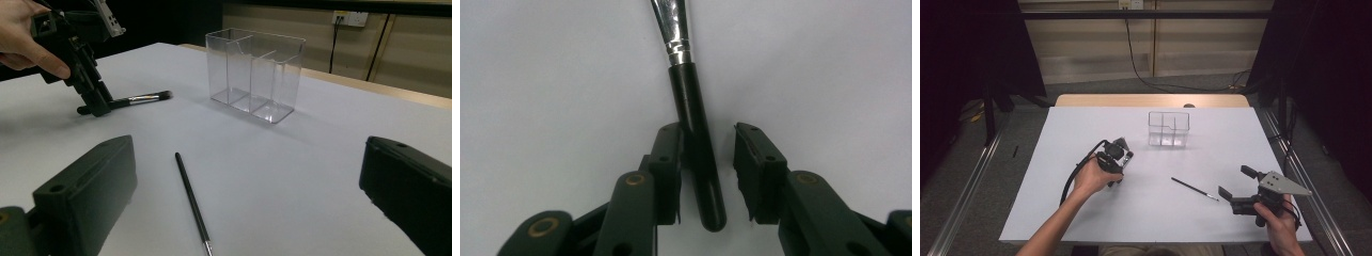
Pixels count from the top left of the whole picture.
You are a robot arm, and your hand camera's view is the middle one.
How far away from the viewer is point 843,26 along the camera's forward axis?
105mm

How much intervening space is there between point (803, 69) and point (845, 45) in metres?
0.022

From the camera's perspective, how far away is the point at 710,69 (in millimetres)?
104

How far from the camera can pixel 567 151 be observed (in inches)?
4.15

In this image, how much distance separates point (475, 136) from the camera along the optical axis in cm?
10.3

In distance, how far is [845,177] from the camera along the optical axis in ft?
0.369

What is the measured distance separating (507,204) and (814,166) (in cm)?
14.6

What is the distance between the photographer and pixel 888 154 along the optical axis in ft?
0.368

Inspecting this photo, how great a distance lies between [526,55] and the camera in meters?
0.100

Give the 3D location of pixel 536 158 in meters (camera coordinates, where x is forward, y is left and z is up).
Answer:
(0.105, 0.069, -0.014)

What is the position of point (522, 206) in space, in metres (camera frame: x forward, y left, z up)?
(0.107, 0.077, -0.036)

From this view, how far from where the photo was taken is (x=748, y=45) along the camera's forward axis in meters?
0.104

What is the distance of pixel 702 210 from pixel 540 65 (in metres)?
0.094

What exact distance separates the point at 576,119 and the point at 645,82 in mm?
35

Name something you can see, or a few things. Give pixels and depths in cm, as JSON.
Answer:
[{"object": "makeup brush", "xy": [695, 139], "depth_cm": 9.0}]
